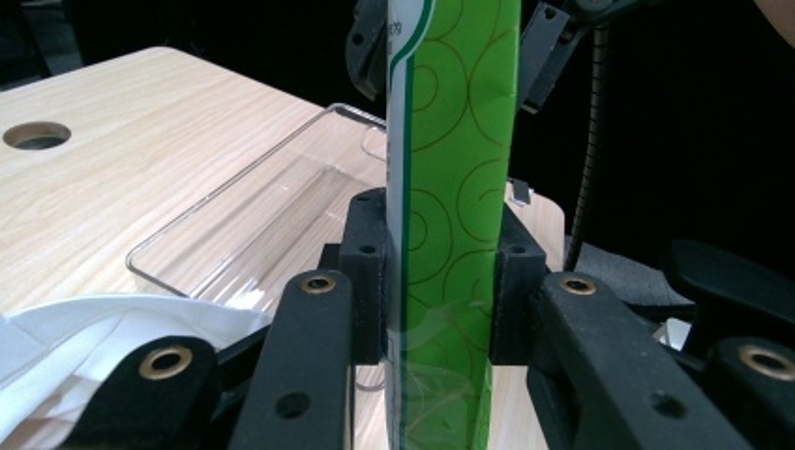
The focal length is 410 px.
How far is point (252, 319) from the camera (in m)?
0.183
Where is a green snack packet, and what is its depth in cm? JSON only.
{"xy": [454, 38], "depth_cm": 7.1}
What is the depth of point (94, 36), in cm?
118.5
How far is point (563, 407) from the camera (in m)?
0.071
